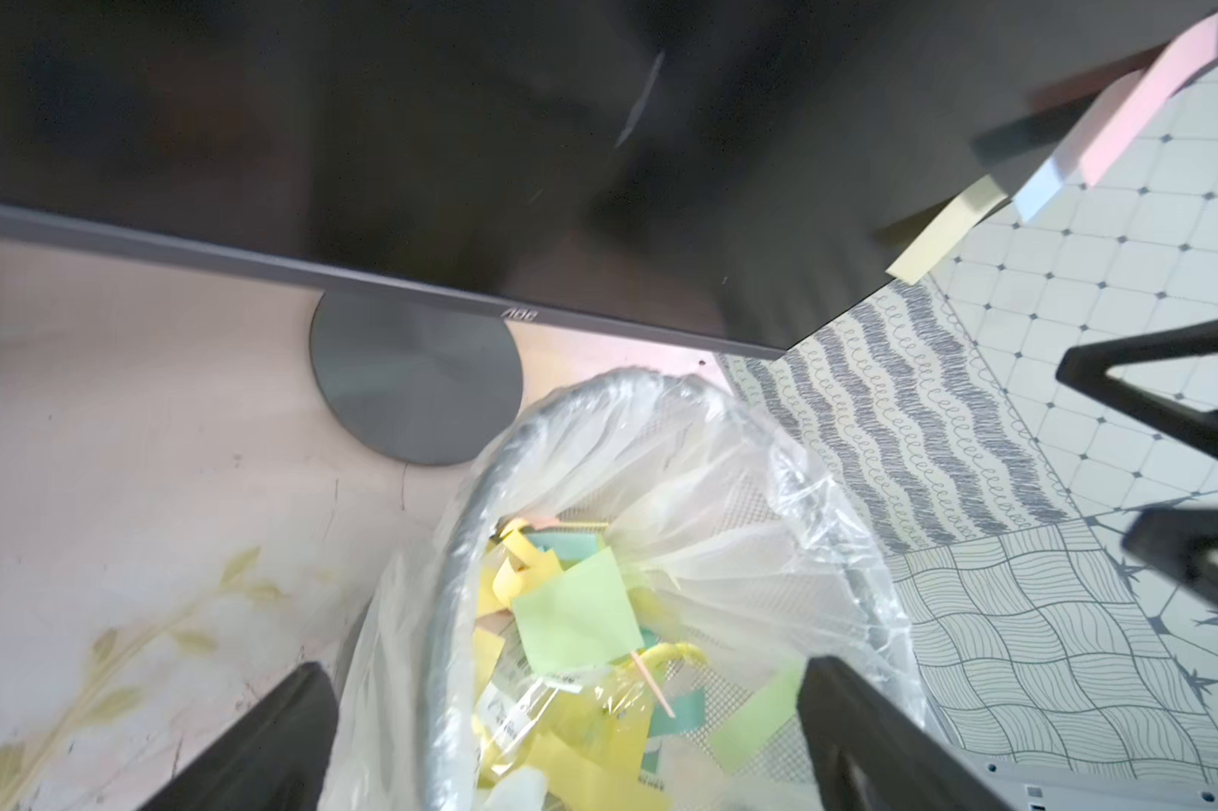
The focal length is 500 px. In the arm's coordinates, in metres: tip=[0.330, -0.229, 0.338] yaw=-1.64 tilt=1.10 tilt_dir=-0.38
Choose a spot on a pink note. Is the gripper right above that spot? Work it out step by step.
Pink note: pixel (1150, 91)
Spot straight below the gripper: (469, 701)
Error right in the picture ≈ 0.309 m
Error up in the picture ≈ 0.279 m
Picture right, in the arm's axes = (cos(yaw), sin(yaw)) = (cos(-1.64), sin(-1.64)) = (-0.069, -0.998)
Picture up, in the arm's axes = (-sin(yaw), cos(yaw)) = (0.998, -0.069)
Move = error right × picture right + error up × picture up = 0.309 × (-0.069, -0.998) + 0.279 × (0.998, -0.069) = (0.257, -0.328) m
Goal = tip + move = (0.330, -0.229) + (0.257, -0.328) = (0.587, -0.557) m
Length of the move = √(0.257² + (-0.328)²) = 0.417 m
Lined up (within 0.02 m)? 0.417 ≥ 0.02, so no
